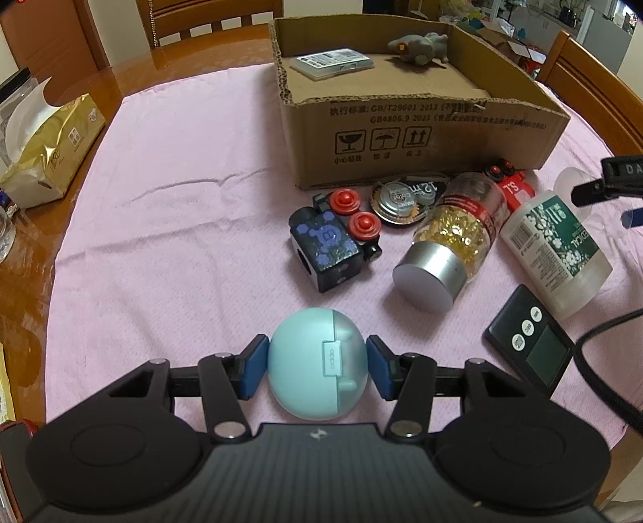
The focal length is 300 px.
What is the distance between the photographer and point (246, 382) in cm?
10.6

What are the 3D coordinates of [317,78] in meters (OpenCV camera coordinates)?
(-0.001, -0.203, 0.270)

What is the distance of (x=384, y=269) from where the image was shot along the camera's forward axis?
186 mm

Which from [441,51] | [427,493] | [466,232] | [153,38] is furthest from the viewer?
[153,38]

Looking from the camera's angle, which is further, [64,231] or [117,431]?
[64,231]

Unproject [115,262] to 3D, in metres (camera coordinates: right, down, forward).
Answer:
(-0.152, -0.006, 0.188)

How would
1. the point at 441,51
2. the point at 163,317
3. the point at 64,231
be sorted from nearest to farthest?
the point at 163,317 → the point at 64,231 → the point at 441,51

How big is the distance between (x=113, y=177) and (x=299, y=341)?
24.5cm

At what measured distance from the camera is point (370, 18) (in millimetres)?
277

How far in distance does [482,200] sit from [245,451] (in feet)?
0.575

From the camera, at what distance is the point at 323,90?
0.262m

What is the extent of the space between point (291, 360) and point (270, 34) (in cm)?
29.8

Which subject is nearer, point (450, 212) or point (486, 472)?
point (486, 472)

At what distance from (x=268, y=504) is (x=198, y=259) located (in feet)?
0.566

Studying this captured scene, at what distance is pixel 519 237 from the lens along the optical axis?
172 mm

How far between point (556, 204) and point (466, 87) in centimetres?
21.3

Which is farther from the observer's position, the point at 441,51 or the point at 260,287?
the point at 441,51

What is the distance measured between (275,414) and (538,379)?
16.2 centimetres

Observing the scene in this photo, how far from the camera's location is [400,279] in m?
0.162

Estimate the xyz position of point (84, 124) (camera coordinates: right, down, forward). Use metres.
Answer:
(-0.274, -0.171, 0.239)

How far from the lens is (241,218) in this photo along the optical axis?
7.99 inches

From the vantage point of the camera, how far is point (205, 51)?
372 mm

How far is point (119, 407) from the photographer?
0.191 feet
